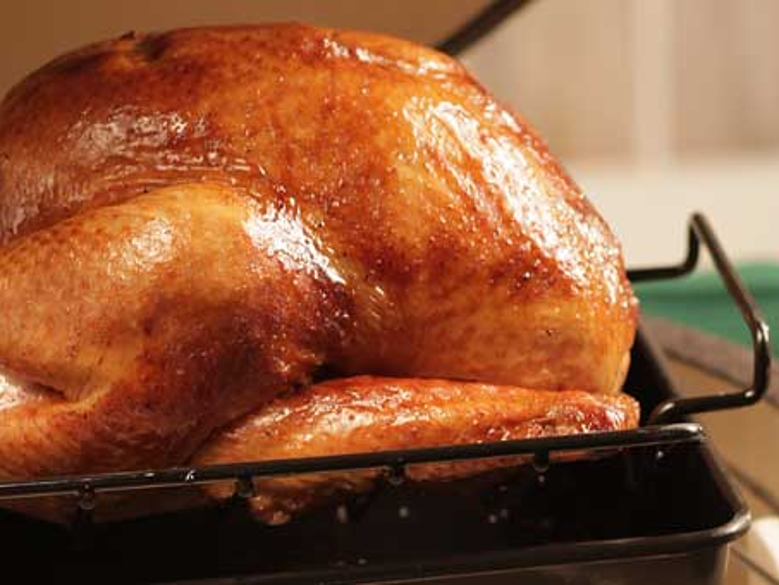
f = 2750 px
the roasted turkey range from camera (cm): 102.0
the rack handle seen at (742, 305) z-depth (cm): 105.8
